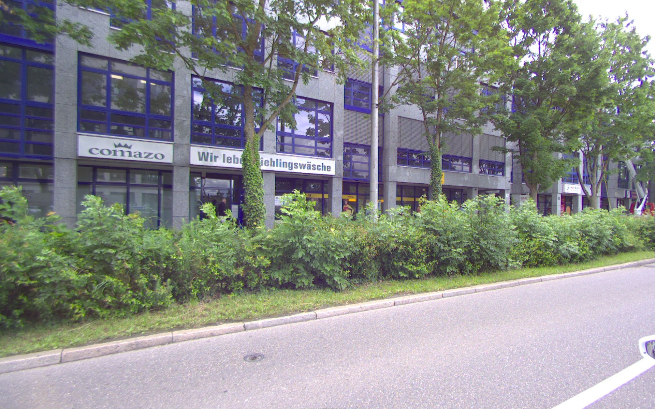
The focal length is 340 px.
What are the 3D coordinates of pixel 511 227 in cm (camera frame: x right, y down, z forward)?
(504, 56, 935)

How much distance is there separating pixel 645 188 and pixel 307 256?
173 ft

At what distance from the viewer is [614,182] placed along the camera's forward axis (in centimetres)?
3532

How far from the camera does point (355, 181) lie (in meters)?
21.3

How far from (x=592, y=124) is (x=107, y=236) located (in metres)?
27.0

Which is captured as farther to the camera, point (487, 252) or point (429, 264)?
point (487, 252)

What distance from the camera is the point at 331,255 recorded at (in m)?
5.92

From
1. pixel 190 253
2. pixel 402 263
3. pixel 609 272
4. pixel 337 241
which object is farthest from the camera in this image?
pixel 609 272

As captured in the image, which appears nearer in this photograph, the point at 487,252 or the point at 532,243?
the point at 487,252

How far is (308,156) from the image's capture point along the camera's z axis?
16405 millimetres

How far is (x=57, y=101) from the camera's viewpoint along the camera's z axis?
38.2 ft

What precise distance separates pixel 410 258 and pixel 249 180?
237 inches

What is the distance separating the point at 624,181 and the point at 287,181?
38917 millimetres

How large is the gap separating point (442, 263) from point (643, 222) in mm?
11446

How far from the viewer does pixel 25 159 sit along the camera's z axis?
43.3 feet

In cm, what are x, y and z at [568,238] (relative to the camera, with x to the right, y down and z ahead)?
(685, 87, 963)

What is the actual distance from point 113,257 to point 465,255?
714 cm

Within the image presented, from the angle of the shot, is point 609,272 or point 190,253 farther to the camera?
point 609,272

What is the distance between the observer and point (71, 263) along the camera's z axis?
411 centimetres

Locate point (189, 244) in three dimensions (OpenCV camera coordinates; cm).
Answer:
(-206, 53, 491)

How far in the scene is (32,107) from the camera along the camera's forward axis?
11.8 metres

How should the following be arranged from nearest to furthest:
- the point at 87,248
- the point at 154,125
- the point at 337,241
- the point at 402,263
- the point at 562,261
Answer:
the point at 87,248, the point at 337,241, the point at 402,263, the point at 562,261, the point at 154,125

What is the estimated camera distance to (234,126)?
14.9m
